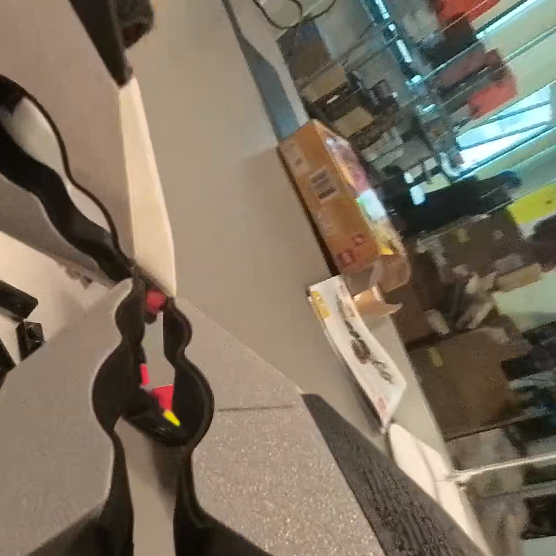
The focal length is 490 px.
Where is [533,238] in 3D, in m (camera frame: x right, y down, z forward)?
(2.146, -0.272, 5.225)

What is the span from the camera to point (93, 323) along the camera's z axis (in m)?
0.11

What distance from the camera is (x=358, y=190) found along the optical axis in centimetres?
57.9

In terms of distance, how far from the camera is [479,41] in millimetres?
4599

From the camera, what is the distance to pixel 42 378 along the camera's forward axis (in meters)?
0.09

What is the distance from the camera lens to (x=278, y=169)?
0.54 meters

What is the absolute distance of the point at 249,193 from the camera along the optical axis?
0.44 m

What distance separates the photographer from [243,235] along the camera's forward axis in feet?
1.26

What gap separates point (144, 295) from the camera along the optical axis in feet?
0.43

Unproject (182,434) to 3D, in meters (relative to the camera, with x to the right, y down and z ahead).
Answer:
(-0.039, 0.063, 0.187)

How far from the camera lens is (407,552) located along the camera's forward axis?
0.07m

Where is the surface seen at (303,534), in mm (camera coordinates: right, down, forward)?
(3, 36, 67)
